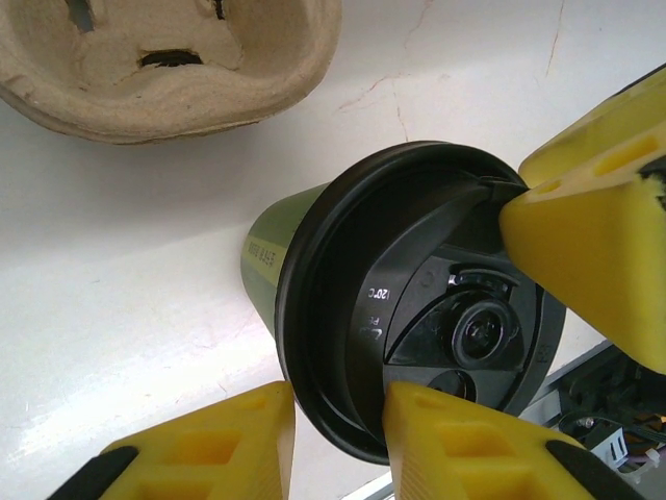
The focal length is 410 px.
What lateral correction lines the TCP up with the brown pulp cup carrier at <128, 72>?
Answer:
That's 0.076 metres to the left.
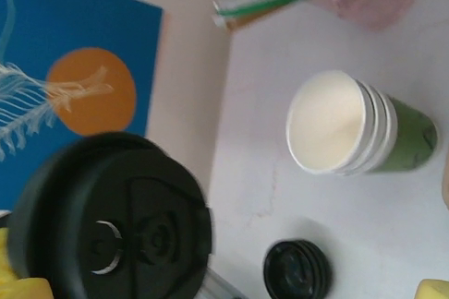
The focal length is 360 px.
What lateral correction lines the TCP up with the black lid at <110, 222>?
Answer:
That's 0.043 metres to the left.
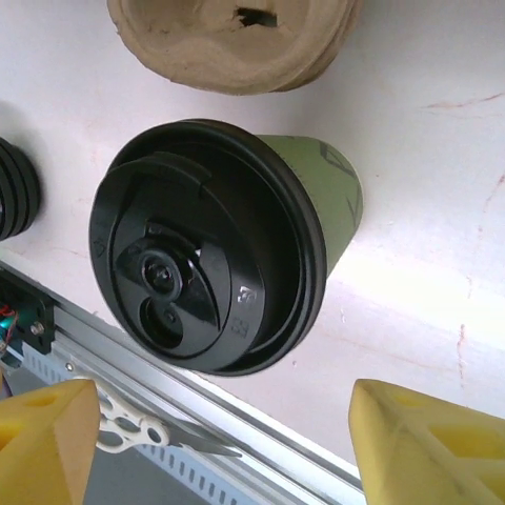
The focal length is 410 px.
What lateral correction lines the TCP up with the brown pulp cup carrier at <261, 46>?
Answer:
That's 0.014 metres to the right.
